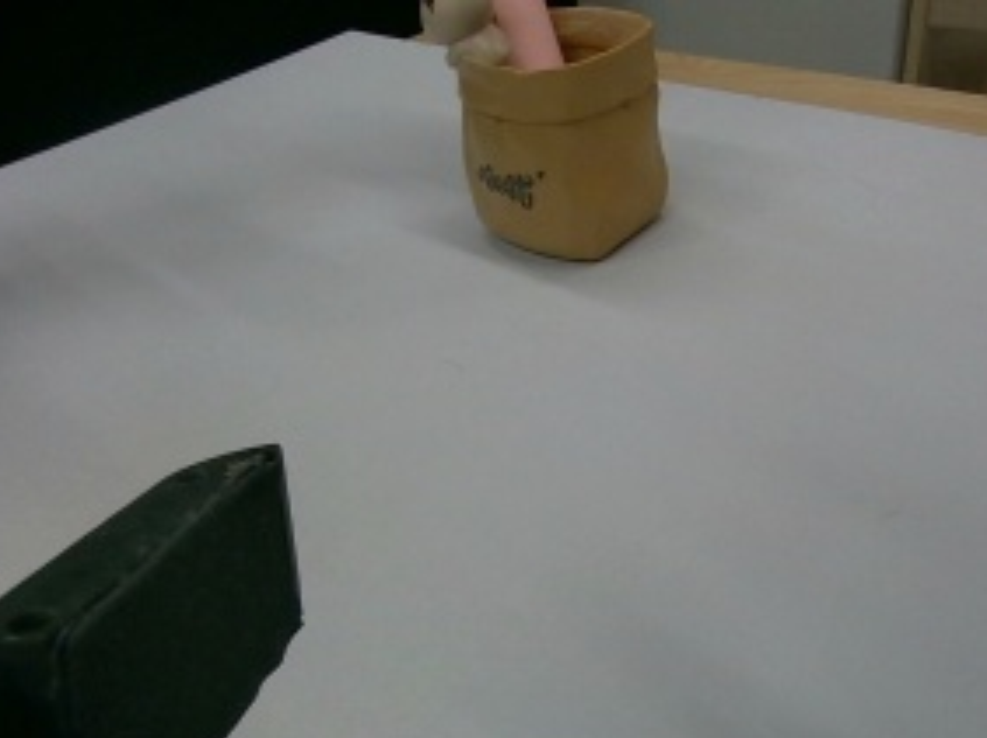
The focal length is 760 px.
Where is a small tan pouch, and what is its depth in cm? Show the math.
Position in the image: (565, 138)
Edges: (465, 146), (656, 126)
Apparent size = √((656 - 465)² + (146 - 126)²) = 192 px
Actual size ≈ 7.5 cm
Depth = focal length × actual size / apparent size = 760 × 7.5 / 192 = 29.7 cm
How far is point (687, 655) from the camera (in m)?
0.171
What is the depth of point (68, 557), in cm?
6.5
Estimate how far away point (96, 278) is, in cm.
36.2
